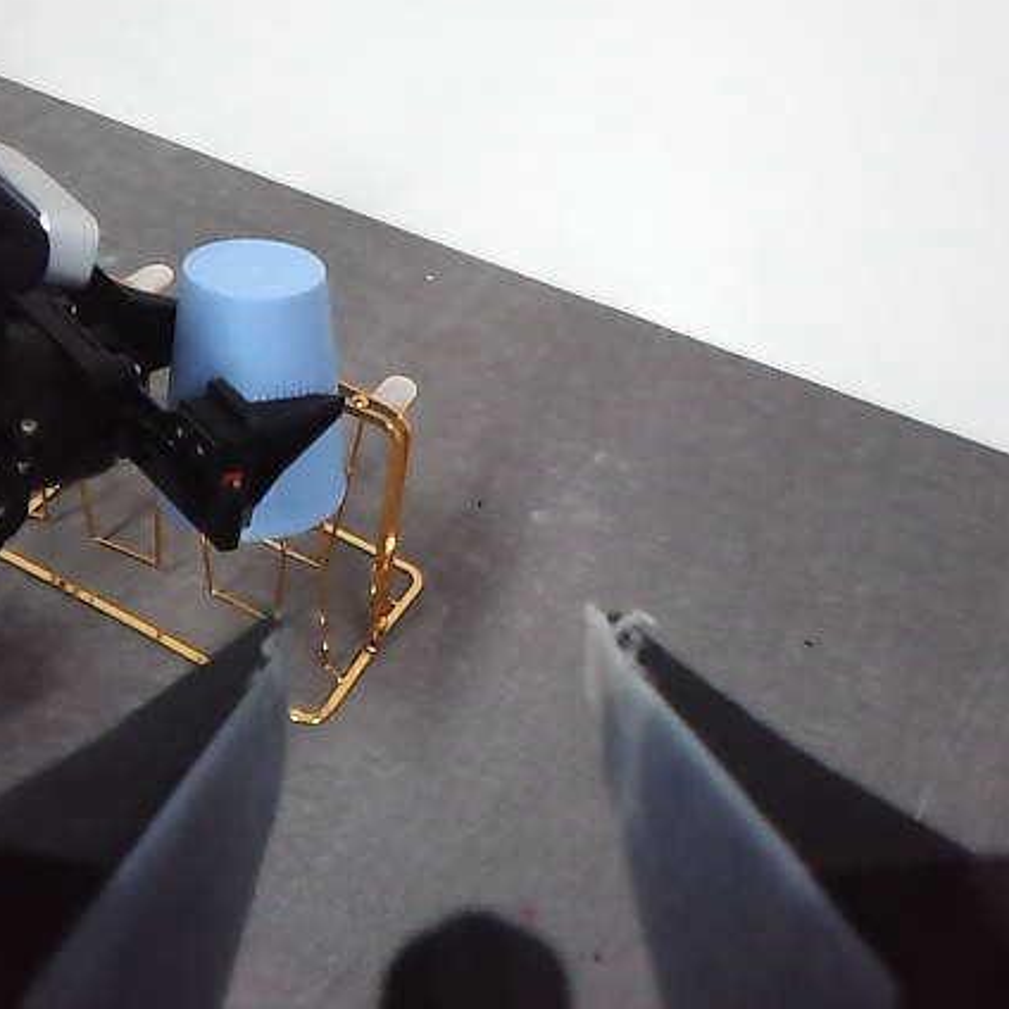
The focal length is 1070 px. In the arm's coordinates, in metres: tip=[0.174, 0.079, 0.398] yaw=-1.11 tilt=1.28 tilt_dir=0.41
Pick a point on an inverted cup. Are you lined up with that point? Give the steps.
Inverted cup: pixel (260, 367)
Spot straight below the gripper: below the image
Offset right in the image ~ -0.047 m
Offset up in the image ~ 0.214 m
Image right, in the arm's axes = (cos(yaw), sin(yaw)) = (cos(-1.11), sin(-1.11)) = (0.445, -0.896)
Image up, in the arm's axes = (-sin(yaw), cos(yaw)) = (0.896, 0.445)
Move = offset right * image right + offset up * image up = -0.047 * (0.445, -0.896) + 0.214 * (0.896, 0.445) = (0.171, 0.137) m
Goal = tip + move = (0.174, 0.079) + (0.171, 0.137) = (0.345, 0.216) m
Length of the move = sqrt(0.171**2 + 0.137**2) = 0.219 m
Lined up (within 0.02 m)? 0.219 >= 0.02, so no
